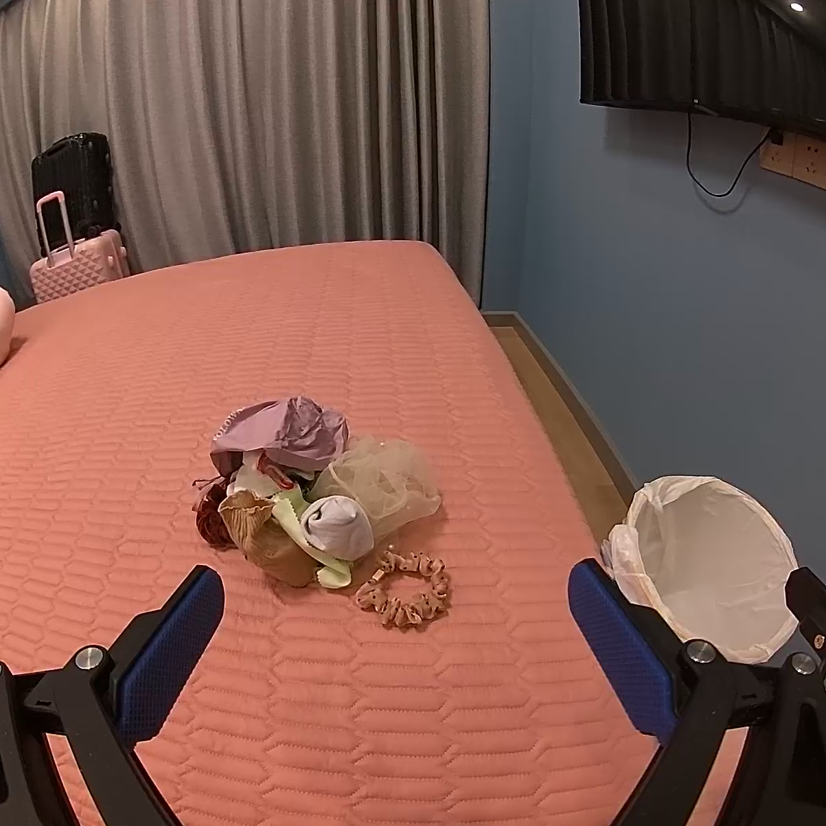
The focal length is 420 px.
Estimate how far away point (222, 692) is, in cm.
27.5
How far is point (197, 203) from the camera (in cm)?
139.0
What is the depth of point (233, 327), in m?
0.764
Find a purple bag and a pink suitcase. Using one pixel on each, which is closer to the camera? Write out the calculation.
Purple bag: pixel (297, 432), depth ≈ 36.1 cm
Pink suitcase: pixel (79, 265), depth ≈ 125.1 cm
Compare the depths: 36.1 < 125.1
Answer: purple bag
